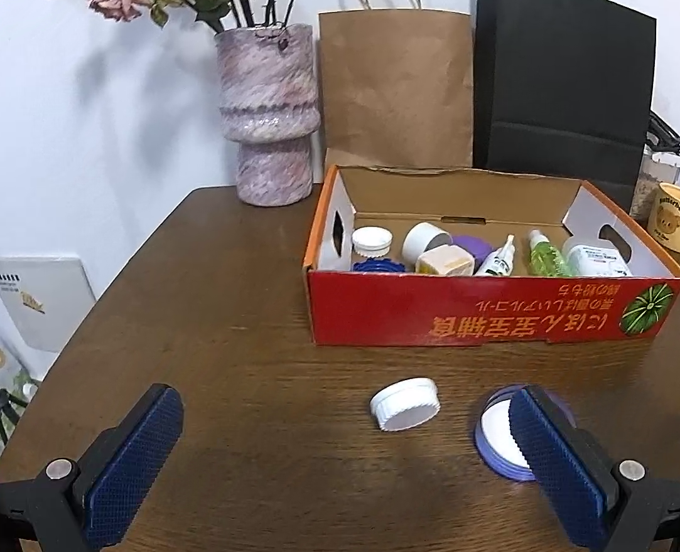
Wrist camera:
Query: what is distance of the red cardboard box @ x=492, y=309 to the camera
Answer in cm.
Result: 26.0 cm
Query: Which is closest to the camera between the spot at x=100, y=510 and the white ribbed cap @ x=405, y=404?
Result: the spot at x=100, y=510
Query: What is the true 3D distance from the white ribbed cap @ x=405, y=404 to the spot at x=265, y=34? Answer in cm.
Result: 39.4 cm
